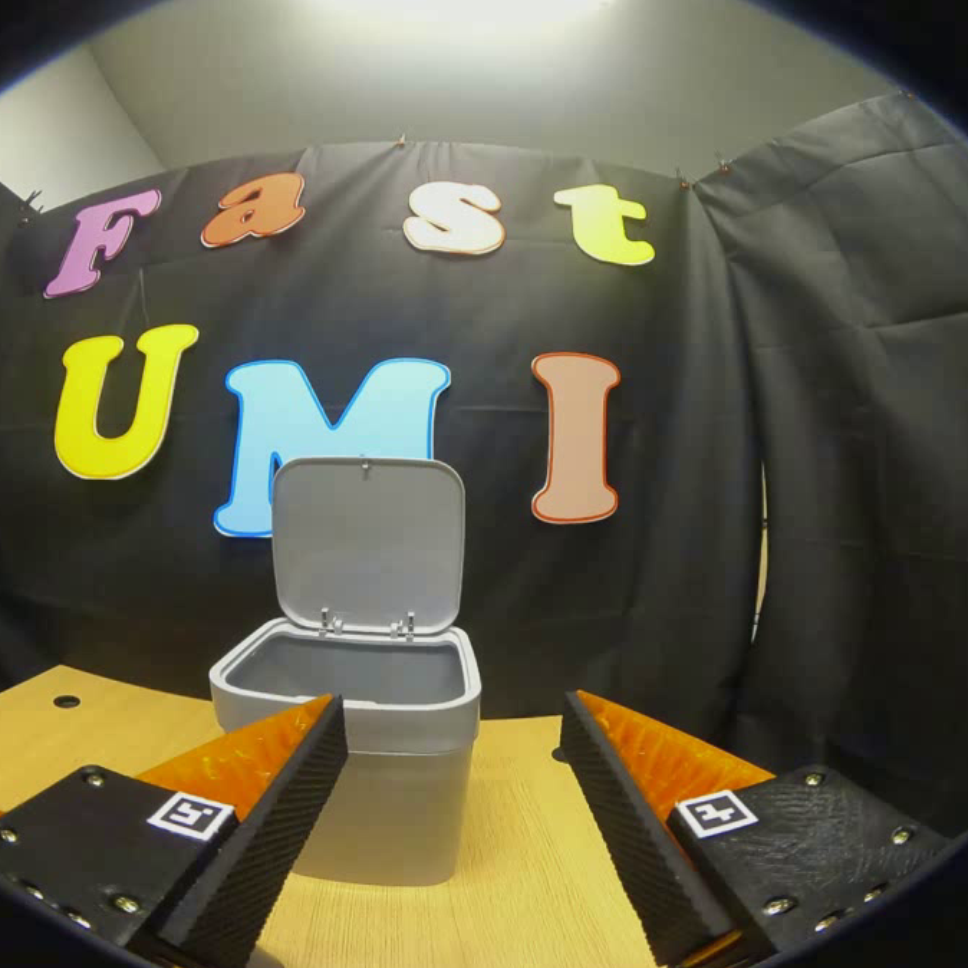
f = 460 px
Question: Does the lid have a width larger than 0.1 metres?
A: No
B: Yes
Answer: B: Yes

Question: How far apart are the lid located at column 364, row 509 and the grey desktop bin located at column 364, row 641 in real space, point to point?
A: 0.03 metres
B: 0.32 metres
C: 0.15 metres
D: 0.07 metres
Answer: C: 0.15 metres

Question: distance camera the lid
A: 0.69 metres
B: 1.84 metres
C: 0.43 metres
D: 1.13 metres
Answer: C: 0.43 metres

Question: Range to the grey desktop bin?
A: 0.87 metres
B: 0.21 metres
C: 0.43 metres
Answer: C: 0.43 metres

